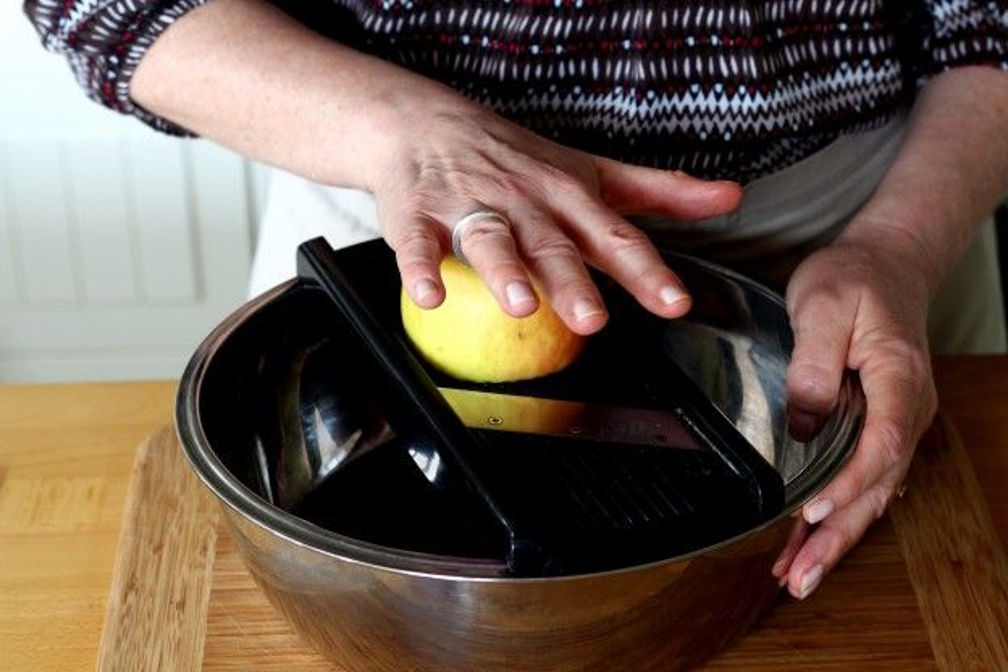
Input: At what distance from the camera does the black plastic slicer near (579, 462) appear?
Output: 83.8 cm
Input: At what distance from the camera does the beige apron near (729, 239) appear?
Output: 108.4 cm
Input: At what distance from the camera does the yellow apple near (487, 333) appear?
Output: 84.9 cm
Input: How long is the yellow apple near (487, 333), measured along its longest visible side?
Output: 7.5 cm
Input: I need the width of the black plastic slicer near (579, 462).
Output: 11.5 cm
